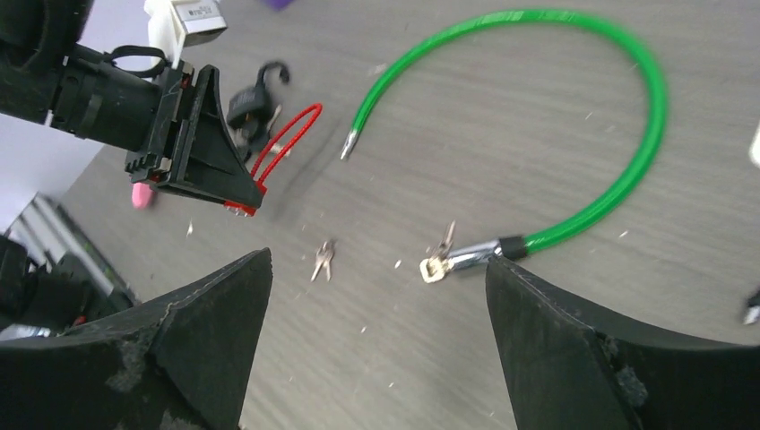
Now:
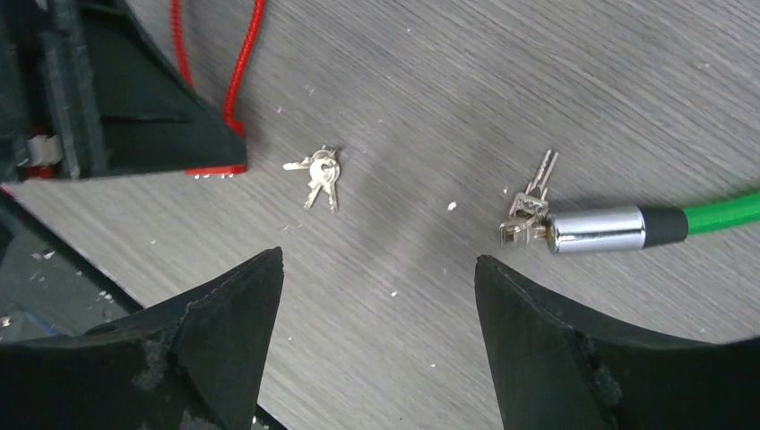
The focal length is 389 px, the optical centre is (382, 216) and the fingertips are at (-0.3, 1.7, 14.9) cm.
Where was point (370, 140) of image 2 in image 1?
[351, 234]
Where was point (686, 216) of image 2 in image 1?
[522, 238]
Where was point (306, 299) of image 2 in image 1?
[305, 344]
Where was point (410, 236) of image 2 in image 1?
[374, 287]
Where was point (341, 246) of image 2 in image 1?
[331, 302]
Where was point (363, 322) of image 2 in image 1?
[341, 356]
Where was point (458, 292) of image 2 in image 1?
[408, 323]
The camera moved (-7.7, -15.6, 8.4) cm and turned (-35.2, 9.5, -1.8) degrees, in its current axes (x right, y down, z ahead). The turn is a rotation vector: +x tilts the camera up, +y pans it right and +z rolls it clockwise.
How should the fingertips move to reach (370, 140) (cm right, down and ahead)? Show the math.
In image 1: (351, 234)
Lens distortion: small
Corrected for the turn = (351, 234) rotated by (35.2, -9.5, 1.8) degrees = (274, -39)
Disparity in y = -39 - 140 = -179 px
Pixels from centre = -39 - 216 = -255 px
Depth = (focal length · move down - pixels from centre · move ahead) / disparity = (389 · (-15.6) - (-255) · 8.4) / (-179) = (-6068.4 - (-2142)) / (-179) = -3926.4 / (-179) = 21.9 cm
Right of the camera = (x - centre x) · depth / focal length = (370 - 382) · 21.9 / 389 = -0.7 cm
Down from the camera = (y - centre y) · depth / focal length = (140 - 216) · 21.9 / 389 = -4.3 cm
Offset = (right, down, depth) - fingertips = (-0.7, -4.3, 21.9) - (-0.3, 1.7, 14.9) = (-0.4, -6.0, 7.0) cm
Between the fingers? no
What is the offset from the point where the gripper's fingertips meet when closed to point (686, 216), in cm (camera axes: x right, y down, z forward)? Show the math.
In image 1: (522, 238)
Lens distortion: small
Corrected for the turn = (522, 238) rotated by (35.2, -9.5, 1.8) degrees = (471, -17)
Disparity in y = -17 - 216 = -233 px
Pixels from centre = -17 - 216 = -233 px
Depth = (focal length · move down - pixels from centre · move ahead) / disparity = (389 · (-15.6) - (-233) · 8.4) / (-233) = (-6068.4 - (-1957.2)) / (-233) = -4111.2 / (-233) = 17.6 cm
Right of the camera = (x - centre x) · depth / focal length = (686 - 382) · 17.6 / 389 = 13.8 cm
Down from the camera = (y - centre y) · depth / focal length = (216 - 216) · 17.6 / 389 = 0.0 cm
Offset = (right, down, depth) - fingertips = (13.8, 0.0, 17.6) - (-0.3, 1.7, 14.9) = (14.1, -1.7, 2.7) cm
Between the fingers? no
